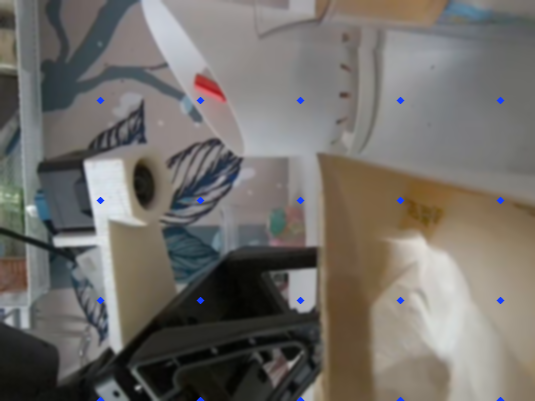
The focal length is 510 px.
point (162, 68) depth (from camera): 78.6 cm
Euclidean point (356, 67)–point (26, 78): 42.7 cm
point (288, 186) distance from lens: 75.3 cm
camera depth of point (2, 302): 64.8 cm
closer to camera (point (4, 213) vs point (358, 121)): point (358, 121)
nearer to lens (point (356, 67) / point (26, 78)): point (356, 67)
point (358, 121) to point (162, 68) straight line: 43.9 cm
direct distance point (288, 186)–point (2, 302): 38.3 cm
